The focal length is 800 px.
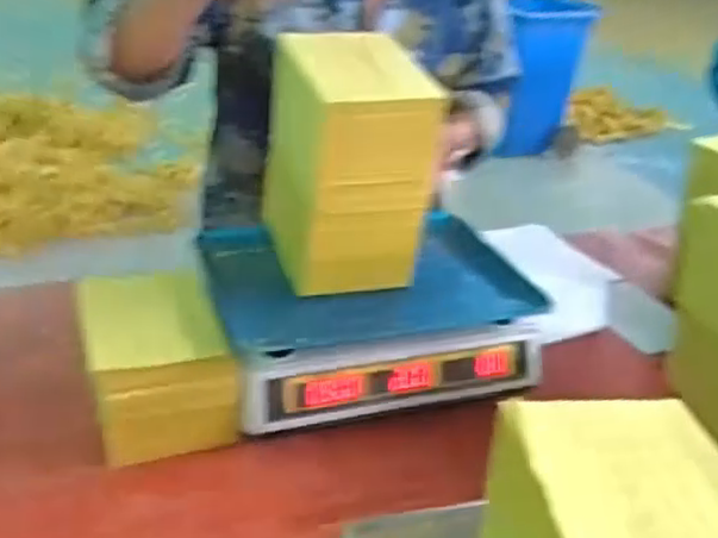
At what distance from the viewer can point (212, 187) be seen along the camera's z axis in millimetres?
1148

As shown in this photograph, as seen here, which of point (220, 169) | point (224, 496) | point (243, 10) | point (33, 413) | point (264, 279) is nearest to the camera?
point (224, 496)

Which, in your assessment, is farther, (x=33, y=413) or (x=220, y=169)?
(x=220, y=169)

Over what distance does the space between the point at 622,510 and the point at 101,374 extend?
425 mm

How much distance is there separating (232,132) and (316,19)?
0.185 metres

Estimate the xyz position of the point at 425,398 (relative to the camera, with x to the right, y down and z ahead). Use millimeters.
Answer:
(65, 126, 782)

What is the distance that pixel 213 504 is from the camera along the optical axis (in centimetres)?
66.7

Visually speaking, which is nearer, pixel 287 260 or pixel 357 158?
pixel 357 158

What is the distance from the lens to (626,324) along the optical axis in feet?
3.226

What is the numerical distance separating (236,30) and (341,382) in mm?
511

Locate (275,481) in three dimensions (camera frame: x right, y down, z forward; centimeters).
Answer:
(-7.1, 18.2, 68.4)

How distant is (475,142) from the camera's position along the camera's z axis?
1.153 meters

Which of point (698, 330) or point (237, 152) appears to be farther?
point (237, 152)

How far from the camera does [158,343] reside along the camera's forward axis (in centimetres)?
70.3

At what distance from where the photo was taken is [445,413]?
0.764m

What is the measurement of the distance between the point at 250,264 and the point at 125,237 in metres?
2.134

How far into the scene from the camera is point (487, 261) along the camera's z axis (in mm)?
890

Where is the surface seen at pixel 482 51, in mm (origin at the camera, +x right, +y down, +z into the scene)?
(178, -312, 1152)

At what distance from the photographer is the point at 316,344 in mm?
759

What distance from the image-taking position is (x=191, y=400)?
0.693 m

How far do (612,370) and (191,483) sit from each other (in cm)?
51.5

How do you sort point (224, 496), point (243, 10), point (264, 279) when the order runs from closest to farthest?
point (224, 496)
point (264, 279)
point (243, 10)

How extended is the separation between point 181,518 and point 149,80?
543 millimetres
